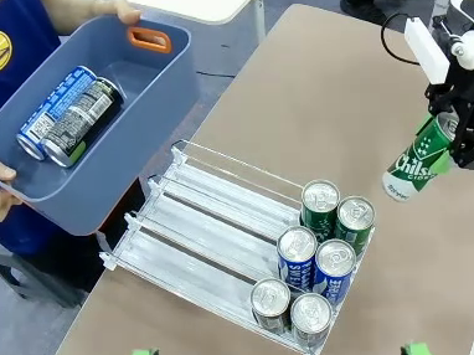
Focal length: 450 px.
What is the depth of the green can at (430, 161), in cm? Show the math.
Actual size ≈ 5.3 cm
Edge pixels: (410, 145), (443, 172)
Size in pixels = sqrt((443 - 410)^2 + (172 - 145)^2) = 43 px
Distance from the camera = focal length * actual size / size in pixels = 450 * 5.3 / 43 = 55.5 cm
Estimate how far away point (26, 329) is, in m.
1.54
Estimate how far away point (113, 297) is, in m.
0.69
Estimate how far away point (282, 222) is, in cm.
73.5
